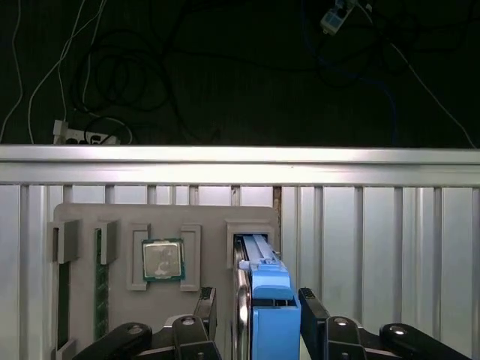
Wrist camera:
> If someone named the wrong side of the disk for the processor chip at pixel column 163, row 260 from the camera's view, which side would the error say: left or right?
Right
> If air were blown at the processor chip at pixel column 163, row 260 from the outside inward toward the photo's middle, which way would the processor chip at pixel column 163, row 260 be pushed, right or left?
Right
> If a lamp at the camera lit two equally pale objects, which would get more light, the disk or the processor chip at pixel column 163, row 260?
The disk
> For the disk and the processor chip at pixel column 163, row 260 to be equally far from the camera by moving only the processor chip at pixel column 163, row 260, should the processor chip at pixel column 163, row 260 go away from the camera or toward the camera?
Toward the camera
